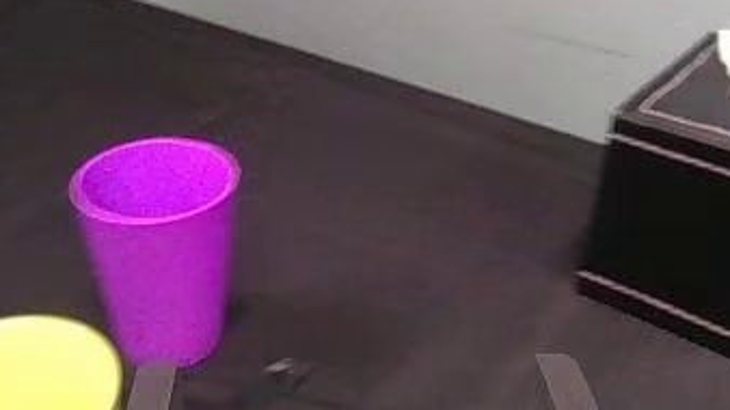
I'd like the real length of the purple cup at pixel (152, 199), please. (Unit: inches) 4 in
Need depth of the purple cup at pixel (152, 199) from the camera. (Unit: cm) 37 cm
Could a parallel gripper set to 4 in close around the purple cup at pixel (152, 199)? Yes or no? Yes
